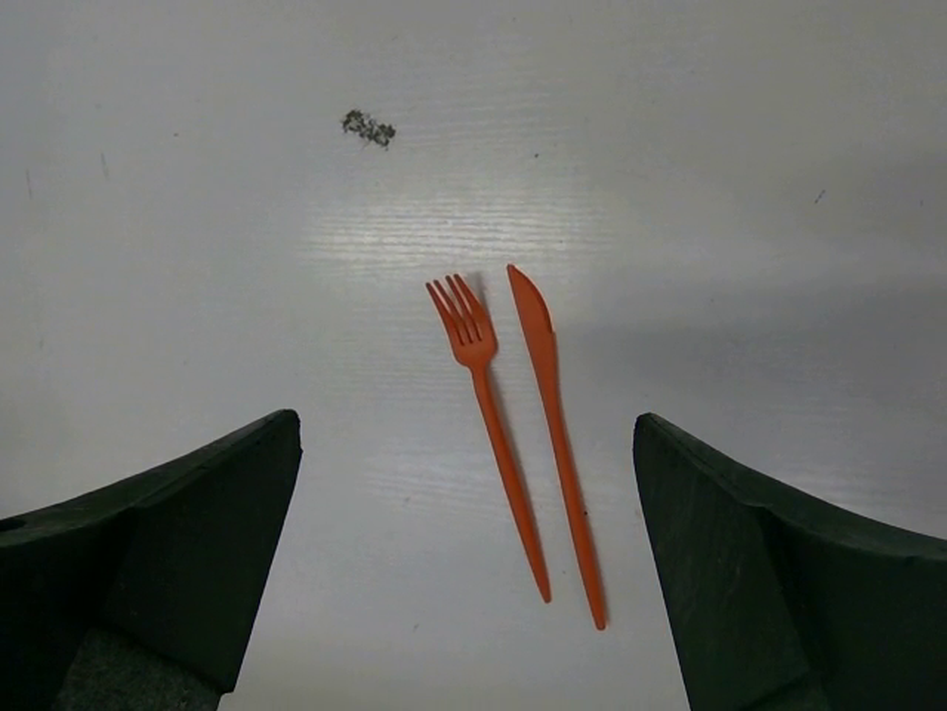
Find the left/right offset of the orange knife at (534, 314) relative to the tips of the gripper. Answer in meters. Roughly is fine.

0.03 to the right

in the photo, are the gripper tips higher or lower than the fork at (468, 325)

lower

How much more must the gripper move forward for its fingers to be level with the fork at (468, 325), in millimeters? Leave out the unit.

113

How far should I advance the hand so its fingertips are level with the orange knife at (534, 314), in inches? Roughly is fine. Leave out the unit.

4

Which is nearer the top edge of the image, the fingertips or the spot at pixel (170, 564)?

the fingertips

